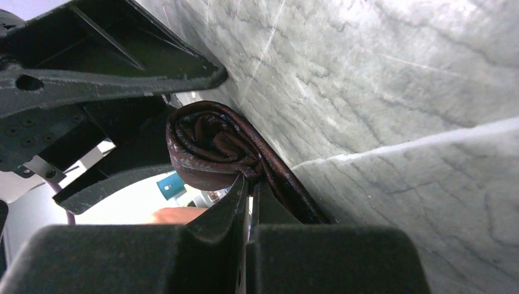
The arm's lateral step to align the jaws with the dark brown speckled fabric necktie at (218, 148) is 0.018 m to the left.
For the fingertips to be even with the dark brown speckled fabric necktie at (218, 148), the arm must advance 0.005 m.
